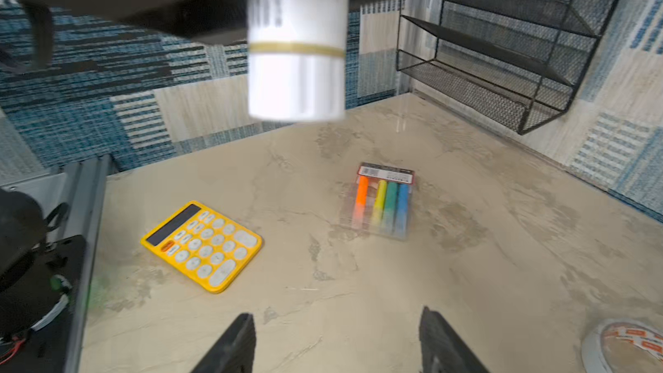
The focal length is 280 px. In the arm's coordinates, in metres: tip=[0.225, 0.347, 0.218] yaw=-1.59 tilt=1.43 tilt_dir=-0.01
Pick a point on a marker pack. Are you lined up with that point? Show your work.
Marker pack: pixel (383, 208)
Going straight down, the gripper lands: below the image
Error right in the image ≈ 0.069 m
Error up in the image ≈ 0.261 m
Image right, in the arm's axes = (cos(yaw), sin(yaw)) = (cos(-1.59), sin(-1.59)) = (-0.019, -1.000)
Image up, in the arm's axes = (-sin(yaw), cos(yaw)) = (1.000, -0.019)
Move = error right × image right + error up × image up = 0.069 × (-0.019, -1.000) + 0.261 × (1.000, -0.019) = (0.260, -0.074) m
Target = tip + move = (0.225, 0.347) + (0.260, -0.074) = (0.485, 0.273) m
Distance to move = √(0.260² + (-0.074)²) = 0.270 m
Lined up (within 0.02 m)? 0.270 ≥ 0.02, so no
